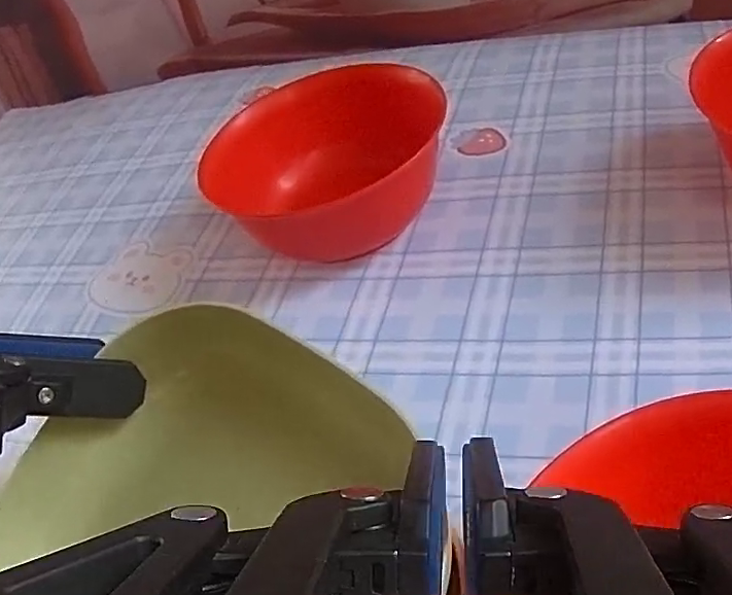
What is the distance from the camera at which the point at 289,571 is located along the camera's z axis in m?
0.078

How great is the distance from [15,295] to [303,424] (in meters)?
0.287

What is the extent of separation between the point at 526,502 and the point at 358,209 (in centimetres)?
21.4

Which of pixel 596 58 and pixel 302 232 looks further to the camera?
pixel 596 58

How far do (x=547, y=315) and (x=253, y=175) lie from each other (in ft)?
0.531

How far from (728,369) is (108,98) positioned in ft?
1.714

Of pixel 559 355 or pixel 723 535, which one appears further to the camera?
pixel 559 355

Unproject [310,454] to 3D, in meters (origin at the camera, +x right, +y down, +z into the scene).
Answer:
(-0.015, 0.042, 0.202)

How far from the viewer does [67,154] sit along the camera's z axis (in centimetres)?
53.5

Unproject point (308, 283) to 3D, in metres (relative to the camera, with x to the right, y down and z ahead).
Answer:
(-0.026, -0.006, 0.345)

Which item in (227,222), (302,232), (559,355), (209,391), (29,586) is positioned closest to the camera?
(29,586)

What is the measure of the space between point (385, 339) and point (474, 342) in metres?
0.037

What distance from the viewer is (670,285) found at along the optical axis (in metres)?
0.280

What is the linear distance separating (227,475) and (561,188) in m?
0.206

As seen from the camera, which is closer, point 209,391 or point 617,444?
point 617,444

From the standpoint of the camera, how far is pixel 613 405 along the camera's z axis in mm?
251

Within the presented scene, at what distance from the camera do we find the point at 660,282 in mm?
283

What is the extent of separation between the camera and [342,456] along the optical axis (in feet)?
0.645

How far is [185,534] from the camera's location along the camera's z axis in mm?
87

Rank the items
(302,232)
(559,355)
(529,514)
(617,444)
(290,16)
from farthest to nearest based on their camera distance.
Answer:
1. (290,16)
2. (302,232)
3. (559,355)
4. (617,444)
5. (529,514)

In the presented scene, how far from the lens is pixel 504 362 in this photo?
280mm

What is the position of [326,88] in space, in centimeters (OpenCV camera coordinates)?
(-2.1, -10.5, 37.7)

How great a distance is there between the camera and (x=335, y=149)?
0.386 metres
